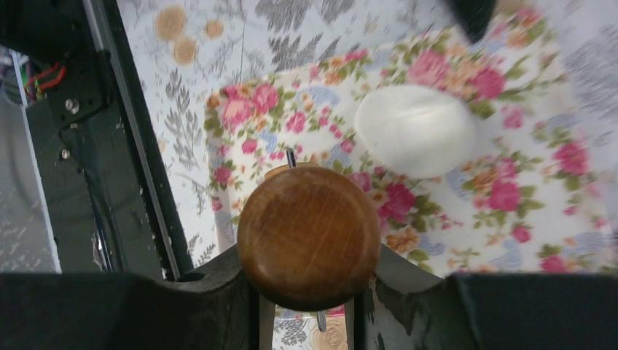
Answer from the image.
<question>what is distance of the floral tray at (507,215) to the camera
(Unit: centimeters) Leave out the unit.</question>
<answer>24</answer>
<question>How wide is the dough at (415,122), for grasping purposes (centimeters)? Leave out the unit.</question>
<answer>10</answer>
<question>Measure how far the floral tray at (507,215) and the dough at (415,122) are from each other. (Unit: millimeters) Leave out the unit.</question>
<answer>101</answer>
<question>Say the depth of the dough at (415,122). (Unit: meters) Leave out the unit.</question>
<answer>0.26</answer>
